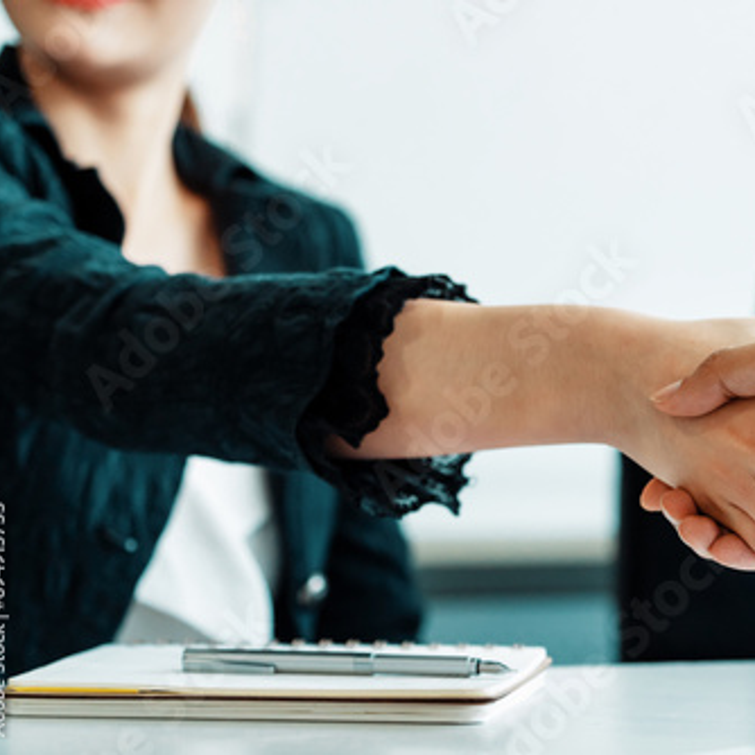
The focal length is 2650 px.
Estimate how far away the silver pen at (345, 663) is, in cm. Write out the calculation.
Opposite edges: (182, 659), (506, 665)
True size parallel to the image plane ≈ 13.2 cm
Size in pixels = sqrt((506 - 182)^2 + (665 - 659)^2) = 324 px
Distance = focal length * true size / size in pixels = 2650 * 13.2 / 324 = 108.0 cm
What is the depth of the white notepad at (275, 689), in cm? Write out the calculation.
Opposite edges: (4, 686), (532, 682)
True size parallel to the image plane ≈ 20.8 cm
Size in pixels = sqrt((532 - 4)^2 + (686 - 682)^2) = 528 px
Distance = focal length * true size / size in pixels = 2650 * 20.8 / 528 = 104.4 cm
